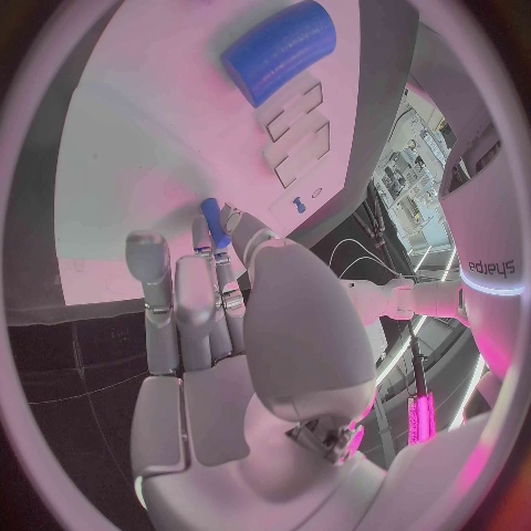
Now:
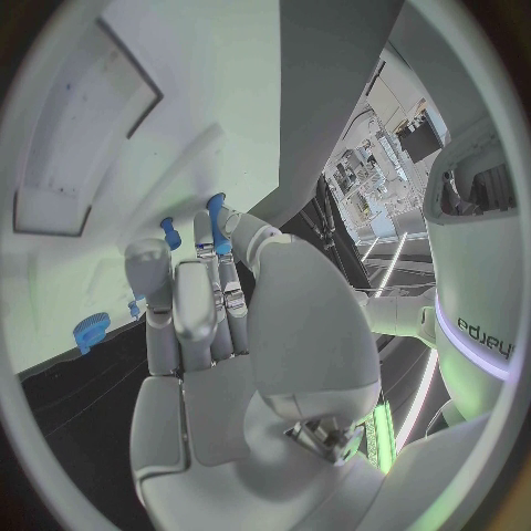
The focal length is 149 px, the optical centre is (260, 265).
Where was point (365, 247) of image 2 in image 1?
[418, 257]
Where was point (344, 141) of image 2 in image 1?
[390, 143]
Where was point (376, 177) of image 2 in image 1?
[425, 179]
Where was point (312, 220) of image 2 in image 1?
[364, 221]
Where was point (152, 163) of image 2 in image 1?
[304, 167]
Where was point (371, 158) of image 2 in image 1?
[418, 159]
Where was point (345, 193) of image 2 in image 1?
[395, 197]
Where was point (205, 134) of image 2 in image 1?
[322, 158]
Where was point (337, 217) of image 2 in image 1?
[387, 219]
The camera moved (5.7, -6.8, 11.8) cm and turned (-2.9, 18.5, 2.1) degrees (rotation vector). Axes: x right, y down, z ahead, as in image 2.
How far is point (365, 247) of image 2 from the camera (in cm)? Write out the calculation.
In image 1: (418, 257)
Lens distortion: too large to triangulate
Estimated depth ≈ 433.7 cm
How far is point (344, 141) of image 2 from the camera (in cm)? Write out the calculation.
In image 1: (390, 143)
Lens distortion: too large to triangulate
Estimated depth ≈ 173.2 cm
